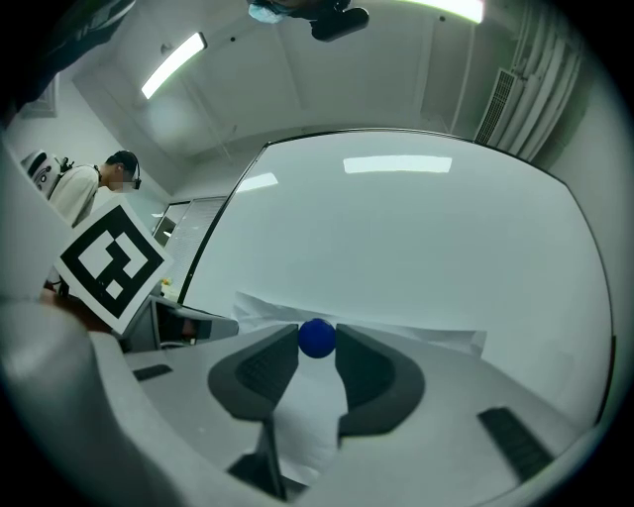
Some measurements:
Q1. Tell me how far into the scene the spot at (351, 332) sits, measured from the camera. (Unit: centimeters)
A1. 8.6 cm

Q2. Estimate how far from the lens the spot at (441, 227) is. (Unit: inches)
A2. 6.1 in

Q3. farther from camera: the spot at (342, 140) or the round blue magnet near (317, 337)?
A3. the spot at (342, 140)

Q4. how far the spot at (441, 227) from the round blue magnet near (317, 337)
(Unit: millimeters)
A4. 188 mm

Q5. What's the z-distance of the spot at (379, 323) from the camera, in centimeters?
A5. 13.2 cm

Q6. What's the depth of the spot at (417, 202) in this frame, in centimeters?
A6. 17.6 cm

